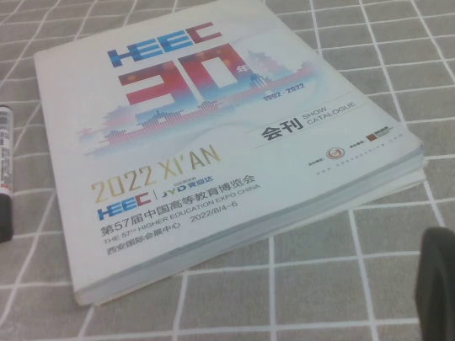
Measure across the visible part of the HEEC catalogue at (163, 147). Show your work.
Physical size ≈ 21.4 cm
Endpoints: (55, 182), (355, 87)
Size in pixels = √((355 − 55)² + (182 − 87)²) = 315 px
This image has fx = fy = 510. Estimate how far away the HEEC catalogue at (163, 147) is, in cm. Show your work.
Distance = focal length × physical size / size in pixels = 510 × 21.4 / 315 = 34.6 cm
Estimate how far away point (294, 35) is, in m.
0.433
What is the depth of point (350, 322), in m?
0.249
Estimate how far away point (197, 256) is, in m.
0.285
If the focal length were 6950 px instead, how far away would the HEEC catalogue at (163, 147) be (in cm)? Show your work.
Distance = focal length × physical size / size in pixels = 6950 × 21.4 / 315 = 472.2 cm
